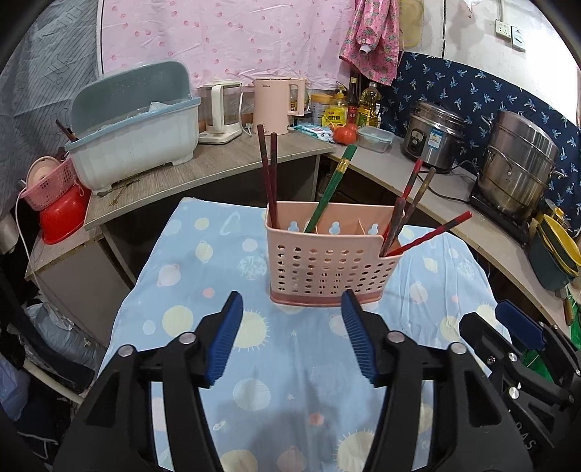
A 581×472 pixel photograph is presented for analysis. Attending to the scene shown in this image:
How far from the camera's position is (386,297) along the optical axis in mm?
348

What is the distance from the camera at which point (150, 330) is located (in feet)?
0.894

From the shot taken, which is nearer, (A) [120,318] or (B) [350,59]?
(A) [120,318]

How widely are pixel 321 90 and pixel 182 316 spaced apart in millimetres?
1199

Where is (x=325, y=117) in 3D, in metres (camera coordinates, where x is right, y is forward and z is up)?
(0.157, 0.901, 0.531)

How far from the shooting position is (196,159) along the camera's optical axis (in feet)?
1.981

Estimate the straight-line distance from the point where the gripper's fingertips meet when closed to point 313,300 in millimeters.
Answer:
213

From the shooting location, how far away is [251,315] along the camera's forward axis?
319mm

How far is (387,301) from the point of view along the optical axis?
342mm

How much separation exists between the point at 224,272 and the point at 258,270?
0.194 ft

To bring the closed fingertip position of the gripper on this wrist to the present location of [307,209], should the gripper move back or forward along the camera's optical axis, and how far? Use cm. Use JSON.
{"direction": "forward", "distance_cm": 16.8}

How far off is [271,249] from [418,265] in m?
0.308

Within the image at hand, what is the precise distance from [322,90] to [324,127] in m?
0.336

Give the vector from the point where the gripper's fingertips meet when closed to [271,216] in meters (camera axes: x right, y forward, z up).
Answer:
(-0.024, 0.157, 0.059)

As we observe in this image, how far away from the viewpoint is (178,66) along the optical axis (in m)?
0.470

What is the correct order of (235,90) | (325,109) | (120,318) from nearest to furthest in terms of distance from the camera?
(120,318)
(235,90)
(325,109)

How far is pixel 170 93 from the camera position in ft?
1.811

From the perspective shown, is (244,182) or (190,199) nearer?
(190,199)

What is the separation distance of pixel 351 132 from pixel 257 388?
889mm

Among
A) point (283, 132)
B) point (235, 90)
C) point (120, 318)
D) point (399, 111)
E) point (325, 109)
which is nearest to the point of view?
point (120, 318)

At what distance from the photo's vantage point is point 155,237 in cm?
82.1

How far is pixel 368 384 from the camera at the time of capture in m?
0.239

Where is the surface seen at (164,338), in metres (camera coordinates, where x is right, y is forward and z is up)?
(-0.188, 0.268, -0.154)

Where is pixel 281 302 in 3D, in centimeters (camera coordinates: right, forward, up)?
(-1.4, 33.8, -10.4)

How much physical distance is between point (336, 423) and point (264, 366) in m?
0.124

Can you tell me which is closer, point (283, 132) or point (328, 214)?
point (328, 214)

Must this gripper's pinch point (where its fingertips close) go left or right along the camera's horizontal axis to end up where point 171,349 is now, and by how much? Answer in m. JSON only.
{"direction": "left", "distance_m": 0.042}
